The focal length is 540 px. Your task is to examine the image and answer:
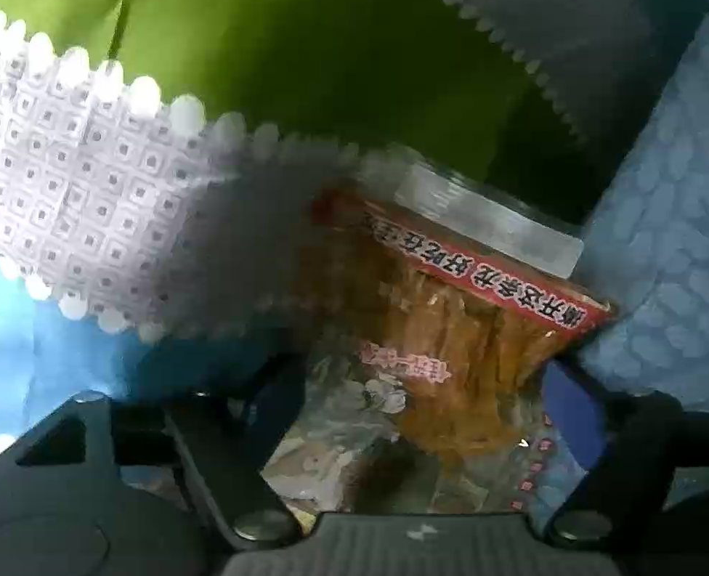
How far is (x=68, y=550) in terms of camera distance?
0.178 feet

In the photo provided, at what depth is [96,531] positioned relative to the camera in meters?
0.059

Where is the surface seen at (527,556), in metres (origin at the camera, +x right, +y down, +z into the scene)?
(0.019, 0.032, 0.056)

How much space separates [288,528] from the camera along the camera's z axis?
0.065 metres

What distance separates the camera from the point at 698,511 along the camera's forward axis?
5.6 cm

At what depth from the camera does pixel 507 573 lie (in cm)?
5.4

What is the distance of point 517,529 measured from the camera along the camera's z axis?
0.061 meters

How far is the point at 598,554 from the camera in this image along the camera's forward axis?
5.4 cm

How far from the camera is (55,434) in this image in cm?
8.4

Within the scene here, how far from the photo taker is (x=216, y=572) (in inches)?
2.20
